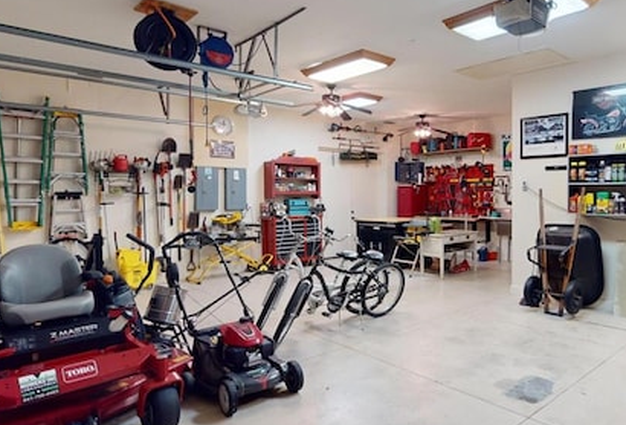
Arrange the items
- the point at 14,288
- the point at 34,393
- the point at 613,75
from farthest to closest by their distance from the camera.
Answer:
the point at 613,75 → the point at 14,288 → the point at 34,393

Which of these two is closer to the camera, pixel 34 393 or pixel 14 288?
pixel 34 393

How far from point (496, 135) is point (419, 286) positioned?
4.41 metres

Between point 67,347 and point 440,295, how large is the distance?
4.48 meters

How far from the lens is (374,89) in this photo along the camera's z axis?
6.61m

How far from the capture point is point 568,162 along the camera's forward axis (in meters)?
5.09

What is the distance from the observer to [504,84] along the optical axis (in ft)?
20.7

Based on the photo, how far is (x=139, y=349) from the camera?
2588mm

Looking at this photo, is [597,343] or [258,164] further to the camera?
[258,164]

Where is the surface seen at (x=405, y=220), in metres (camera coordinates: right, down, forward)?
(1.66, 0.15, 7.62)

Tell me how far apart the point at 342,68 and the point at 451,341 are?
328 cm

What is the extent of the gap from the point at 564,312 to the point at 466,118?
5.55 meters

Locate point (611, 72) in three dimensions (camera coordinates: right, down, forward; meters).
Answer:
(3.42, -1.60, 4.84)

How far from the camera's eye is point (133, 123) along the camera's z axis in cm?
648

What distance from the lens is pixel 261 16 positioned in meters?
3.88

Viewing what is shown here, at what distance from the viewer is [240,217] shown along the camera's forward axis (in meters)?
7.35

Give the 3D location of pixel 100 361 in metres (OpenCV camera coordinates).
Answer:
(-1.19, 0.84, 2.45)

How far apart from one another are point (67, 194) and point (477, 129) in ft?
25.8

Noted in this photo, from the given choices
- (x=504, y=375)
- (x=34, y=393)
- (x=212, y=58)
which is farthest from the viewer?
(x=212, y=58)

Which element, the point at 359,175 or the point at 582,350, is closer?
the point at 582,350

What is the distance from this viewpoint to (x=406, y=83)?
6243 millimetres

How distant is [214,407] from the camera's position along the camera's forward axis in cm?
287

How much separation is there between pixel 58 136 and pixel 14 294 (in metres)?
3.76
